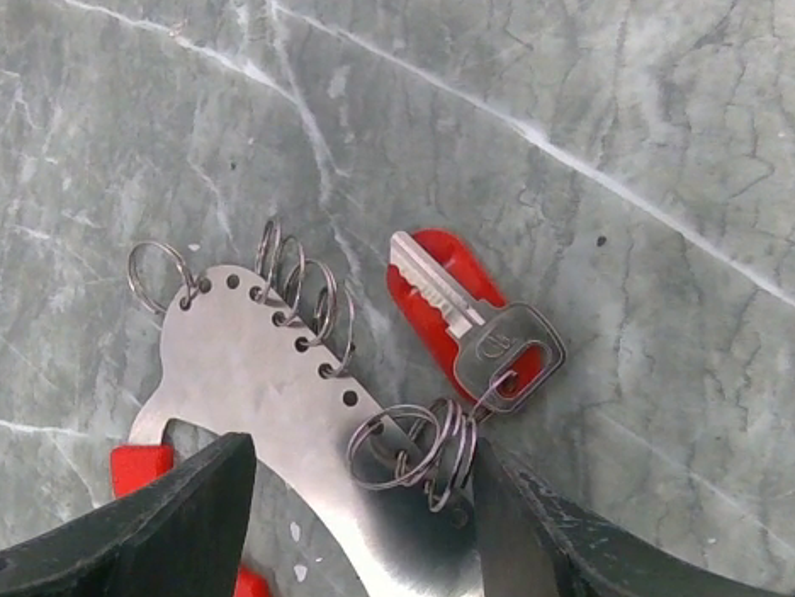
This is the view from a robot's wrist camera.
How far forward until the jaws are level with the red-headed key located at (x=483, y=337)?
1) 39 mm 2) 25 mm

2)

